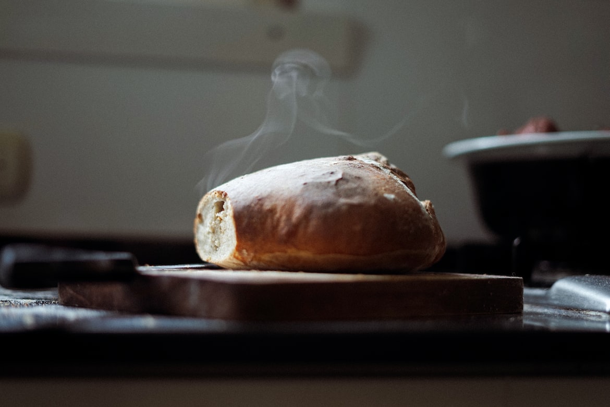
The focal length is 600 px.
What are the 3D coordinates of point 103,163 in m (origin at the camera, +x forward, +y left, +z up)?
(1.55, 0.52, 0.10)

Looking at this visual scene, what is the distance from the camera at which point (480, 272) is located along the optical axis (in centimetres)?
114

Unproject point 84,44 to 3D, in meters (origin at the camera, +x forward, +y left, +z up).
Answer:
(1.52, 0.56, 0.40)

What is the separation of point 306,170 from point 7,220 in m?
1.10

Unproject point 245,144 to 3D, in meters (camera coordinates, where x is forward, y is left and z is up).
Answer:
(1.59, 0.16, 0.16)

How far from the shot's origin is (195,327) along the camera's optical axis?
44cm

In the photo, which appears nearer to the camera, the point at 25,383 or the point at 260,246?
the point at 25,383

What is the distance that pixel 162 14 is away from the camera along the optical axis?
1.52 m

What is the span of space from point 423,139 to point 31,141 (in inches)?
40.5

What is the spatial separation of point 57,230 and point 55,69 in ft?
1.36

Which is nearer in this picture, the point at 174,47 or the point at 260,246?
the point at 260,246

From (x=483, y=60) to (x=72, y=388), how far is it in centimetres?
150

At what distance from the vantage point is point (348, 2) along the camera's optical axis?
5.30ft

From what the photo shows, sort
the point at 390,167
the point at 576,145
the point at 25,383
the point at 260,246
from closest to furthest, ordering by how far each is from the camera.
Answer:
the point at 25,383
the point at 260,246
the point at 390,167
the point at 576,145

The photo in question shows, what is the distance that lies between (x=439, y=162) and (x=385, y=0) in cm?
46

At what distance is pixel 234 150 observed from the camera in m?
1.58

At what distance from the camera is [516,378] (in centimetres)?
45

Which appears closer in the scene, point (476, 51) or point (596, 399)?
point (596, 399)

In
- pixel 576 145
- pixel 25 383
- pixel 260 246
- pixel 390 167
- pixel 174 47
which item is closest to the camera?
pixel 25 383

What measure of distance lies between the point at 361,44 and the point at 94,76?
0.71 m

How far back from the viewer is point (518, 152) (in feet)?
3.48

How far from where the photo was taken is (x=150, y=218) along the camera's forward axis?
1552 millimetres

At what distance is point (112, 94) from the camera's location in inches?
61.6
